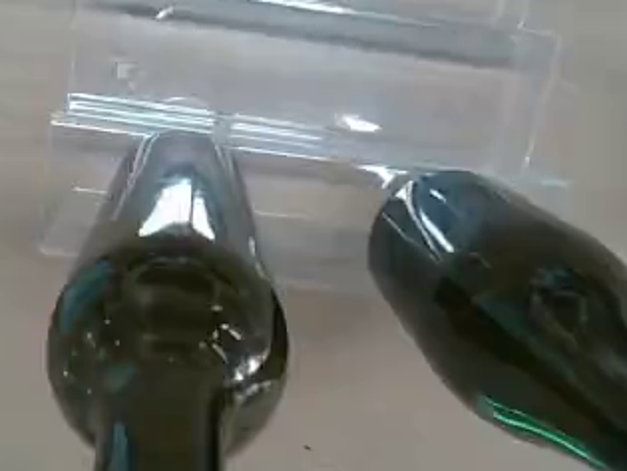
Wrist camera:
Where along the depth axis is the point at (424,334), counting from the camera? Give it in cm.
33.6 centimetres
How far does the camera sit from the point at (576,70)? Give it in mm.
586 millimetres
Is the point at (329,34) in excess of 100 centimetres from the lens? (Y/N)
N
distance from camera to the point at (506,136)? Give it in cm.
58.9 centimetres
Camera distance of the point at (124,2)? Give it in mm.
520 millimetres
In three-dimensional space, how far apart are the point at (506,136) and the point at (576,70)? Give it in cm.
6.5 centimetres
